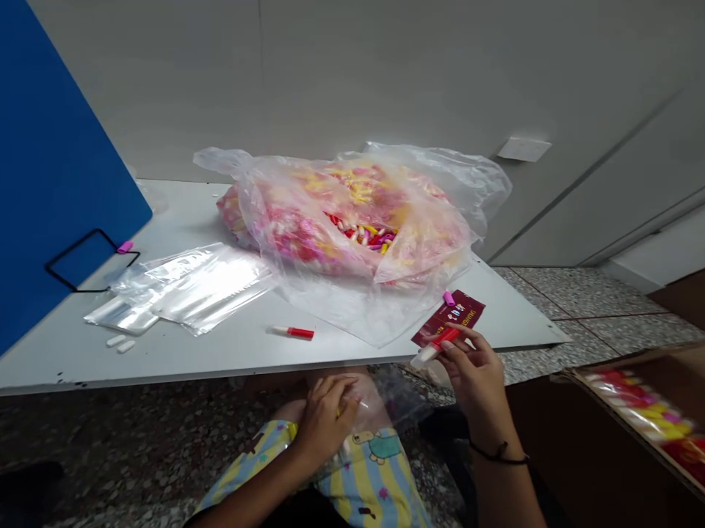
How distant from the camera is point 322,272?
0.52 metres

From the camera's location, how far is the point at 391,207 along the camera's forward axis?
617 millimetres

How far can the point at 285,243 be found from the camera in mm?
483

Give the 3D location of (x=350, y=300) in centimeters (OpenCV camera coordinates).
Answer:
(-0.6, 10.1, 48.6)

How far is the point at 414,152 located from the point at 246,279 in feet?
2.43

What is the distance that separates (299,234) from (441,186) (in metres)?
0.53

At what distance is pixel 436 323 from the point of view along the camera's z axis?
0.49m

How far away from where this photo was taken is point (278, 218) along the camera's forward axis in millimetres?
496

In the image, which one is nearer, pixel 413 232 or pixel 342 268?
pixel 342 268

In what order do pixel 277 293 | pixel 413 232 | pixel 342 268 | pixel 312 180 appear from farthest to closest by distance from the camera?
pixel 312 180 → pixel 413 232 → pixel 342 268 → pixel 277 293

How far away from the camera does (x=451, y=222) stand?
0.57 meters

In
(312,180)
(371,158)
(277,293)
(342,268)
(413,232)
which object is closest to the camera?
(277,293)

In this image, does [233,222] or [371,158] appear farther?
[371,158]

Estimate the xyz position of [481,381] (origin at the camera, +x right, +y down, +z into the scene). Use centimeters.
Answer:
(13.9, 17.0, 26.9)

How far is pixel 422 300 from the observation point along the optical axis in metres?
0.49

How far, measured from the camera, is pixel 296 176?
2.128 ft

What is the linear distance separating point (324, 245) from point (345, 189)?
0.32 metres

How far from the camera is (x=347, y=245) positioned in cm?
49.2

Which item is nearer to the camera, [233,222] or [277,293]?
[277,293]

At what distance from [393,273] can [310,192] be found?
35.3 centimetres

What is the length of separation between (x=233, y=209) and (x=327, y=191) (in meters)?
0.26

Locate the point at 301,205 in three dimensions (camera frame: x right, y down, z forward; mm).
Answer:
(-123, -188, 545)

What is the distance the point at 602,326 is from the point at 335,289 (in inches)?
88.06
